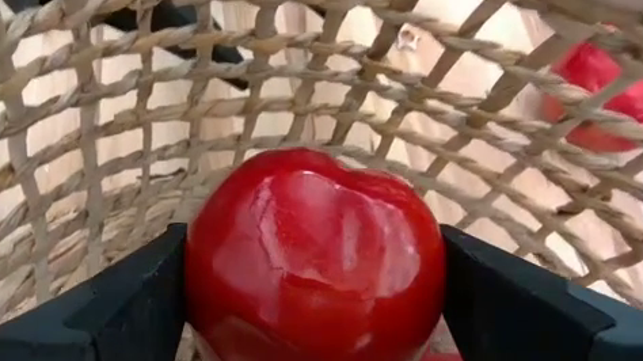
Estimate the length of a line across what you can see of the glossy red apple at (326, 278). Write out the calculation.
Physical span: about 5.3 cm
Opposite edges: (186, 278), (444, 278)
Apparent span = 444 - 186 = 258 px
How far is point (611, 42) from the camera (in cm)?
12.2
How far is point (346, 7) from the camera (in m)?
0.144
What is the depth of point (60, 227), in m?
0.202
